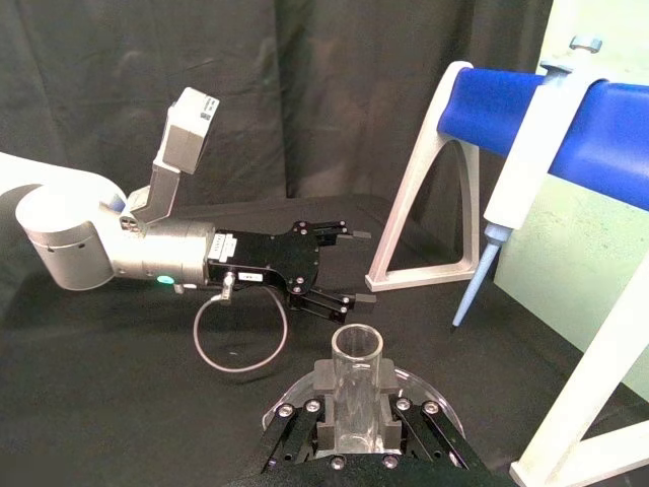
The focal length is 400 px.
Q1. camera to the spot at pixel [90, 239] distance pls
(Unit: mm) Digits only.
A1. 327

Q2. what is distance of the spot at pixel [552, 466] to the camera
(Unit: mm) Digits only.
A2. 272

Q3. Of the spot at pixel [79, 247] and the spot at pixel [296, 14], which has the smaller depth?
A3. spot at pixel [79, 247]

Q4. Which is the far one, the spot at pixel [306, 155] or the spot at pixel [70, 134]?
A4. spot at pixel [306, 155]

